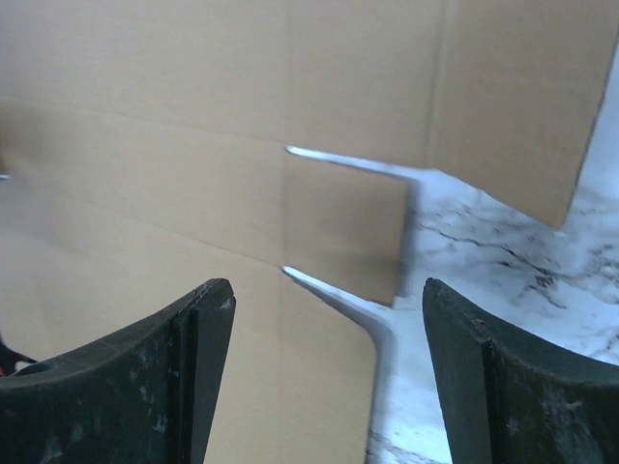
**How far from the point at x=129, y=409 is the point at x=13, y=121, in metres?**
0.293 m

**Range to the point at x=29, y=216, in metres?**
0.331 m

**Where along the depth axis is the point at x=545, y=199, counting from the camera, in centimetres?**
13.2 cm

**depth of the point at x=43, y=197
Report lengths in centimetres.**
31.0 cm

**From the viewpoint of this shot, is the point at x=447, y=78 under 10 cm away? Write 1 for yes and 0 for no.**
0

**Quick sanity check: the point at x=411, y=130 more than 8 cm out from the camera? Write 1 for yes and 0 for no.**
1

